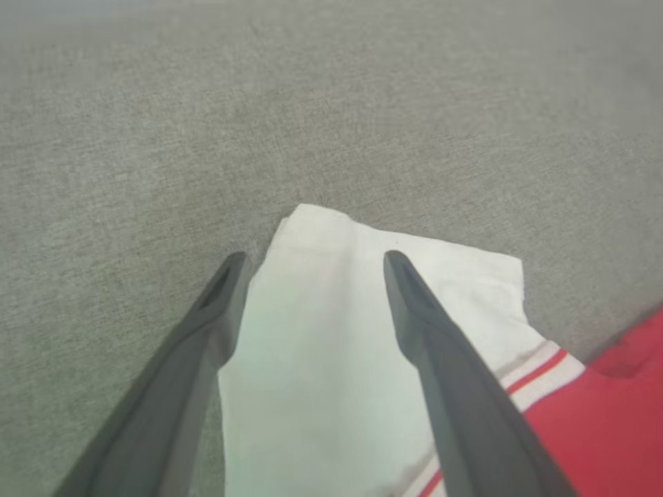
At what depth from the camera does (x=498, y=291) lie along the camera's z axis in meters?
0.16

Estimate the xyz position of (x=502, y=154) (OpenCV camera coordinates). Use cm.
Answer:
(9.9, -5.5, 19.4)

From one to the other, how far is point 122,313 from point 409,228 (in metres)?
0.13

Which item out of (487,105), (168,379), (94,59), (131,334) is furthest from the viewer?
(487,105)

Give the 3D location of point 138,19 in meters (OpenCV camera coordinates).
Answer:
(-0.103, -0.122, 0.171)

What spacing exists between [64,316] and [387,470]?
0.460ft

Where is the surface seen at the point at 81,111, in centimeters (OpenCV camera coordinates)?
(-11.5, -6.3, 14.8)

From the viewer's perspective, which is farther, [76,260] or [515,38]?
[515,38]

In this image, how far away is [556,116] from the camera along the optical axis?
0.21 meters

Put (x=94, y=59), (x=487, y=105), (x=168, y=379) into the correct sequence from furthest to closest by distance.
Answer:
(x=487, y=105)
(x=94, y=59)
(x=168, y=379)

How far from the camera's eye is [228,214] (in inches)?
5.84

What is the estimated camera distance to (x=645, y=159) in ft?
0.74

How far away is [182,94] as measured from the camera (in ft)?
0.53

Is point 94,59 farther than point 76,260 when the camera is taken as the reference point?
Yes

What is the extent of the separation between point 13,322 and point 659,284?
0.33 meters

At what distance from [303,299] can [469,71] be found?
18.0 cm

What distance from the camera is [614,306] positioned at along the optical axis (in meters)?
0.19

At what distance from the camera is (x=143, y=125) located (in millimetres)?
152

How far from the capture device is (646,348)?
182 millimetres

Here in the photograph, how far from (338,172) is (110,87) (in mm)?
116

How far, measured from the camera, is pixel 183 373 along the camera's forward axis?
0.07 meters

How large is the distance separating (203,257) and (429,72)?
0.17 meters

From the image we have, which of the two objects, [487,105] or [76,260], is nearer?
[76,260]
